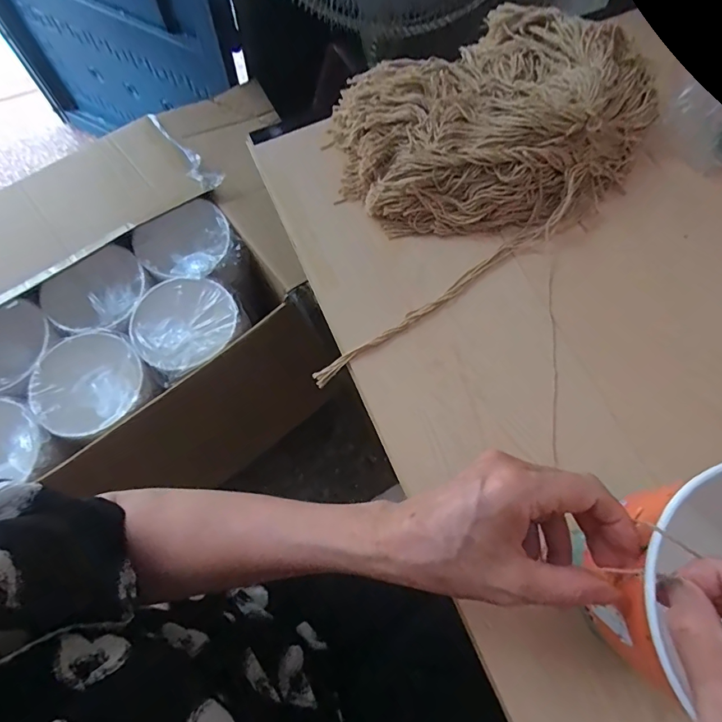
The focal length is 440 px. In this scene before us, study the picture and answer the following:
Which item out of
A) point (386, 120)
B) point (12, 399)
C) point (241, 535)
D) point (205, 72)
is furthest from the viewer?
point (205, 72)

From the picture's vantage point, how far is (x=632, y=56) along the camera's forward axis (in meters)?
0.444

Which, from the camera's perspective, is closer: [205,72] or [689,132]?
[689,132]

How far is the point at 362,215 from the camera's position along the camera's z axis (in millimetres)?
453

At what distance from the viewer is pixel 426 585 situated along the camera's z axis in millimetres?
244

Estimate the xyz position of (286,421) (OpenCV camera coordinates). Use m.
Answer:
(-0.133, 0.108, 0.777)

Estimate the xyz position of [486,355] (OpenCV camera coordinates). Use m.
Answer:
(0.117, -0.004, 0.409)

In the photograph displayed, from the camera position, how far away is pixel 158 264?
2.461 ft

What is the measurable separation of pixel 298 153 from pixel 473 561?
17.04 inches

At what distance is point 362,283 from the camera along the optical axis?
0.451 meters

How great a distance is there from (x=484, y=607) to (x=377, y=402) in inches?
7.39

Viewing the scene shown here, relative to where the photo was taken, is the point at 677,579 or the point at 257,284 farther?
the point at 257,284

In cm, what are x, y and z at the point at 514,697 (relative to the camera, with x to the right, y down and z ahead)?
(11.9, 26.0, 33.4)

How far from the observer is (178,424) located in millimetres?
675

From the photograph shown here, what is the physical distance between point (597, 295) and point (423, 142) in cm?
22.6

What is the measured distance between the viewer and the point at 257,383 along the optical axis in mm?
713

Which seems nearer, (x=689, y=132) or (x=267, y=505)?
(x=267, y=505)

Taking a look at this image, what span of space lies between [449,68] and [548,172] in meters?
0.161

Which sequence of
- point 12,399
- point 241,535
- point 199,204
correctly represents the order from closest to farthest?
point 241,535 < point 12,399 < point 199,204

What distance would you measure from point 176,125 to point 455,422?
0.815 metres

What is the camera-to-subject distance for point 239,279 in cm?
78.9

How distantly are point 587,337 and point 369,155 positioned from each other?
27.9 centimetres

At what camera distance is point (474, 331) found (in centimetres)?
41.5
